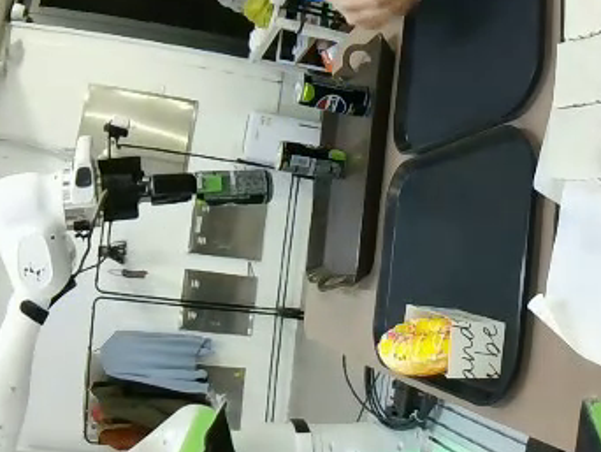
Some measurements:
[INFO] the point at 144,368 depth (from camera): 4.080 m
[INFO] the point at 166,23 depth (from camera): 4.349 m
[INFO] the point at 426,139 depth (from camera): 0.775 m
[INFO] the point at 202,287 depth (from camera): 4.238 m
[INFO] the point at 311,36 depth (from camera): 2.985 m
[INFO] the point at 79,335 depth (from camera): 4.090 m
